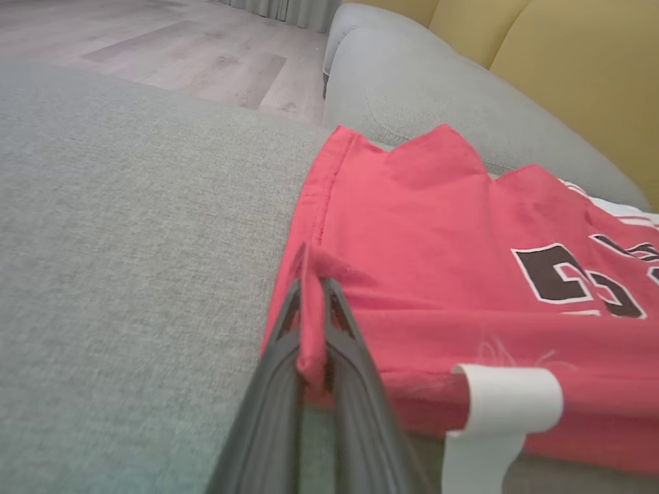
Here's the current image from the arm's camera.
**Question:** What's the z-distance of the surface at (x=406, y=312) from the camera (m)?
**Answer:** It's 0.137 metres away.

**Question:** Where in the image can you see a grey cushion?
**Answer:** (x=423, y=96)

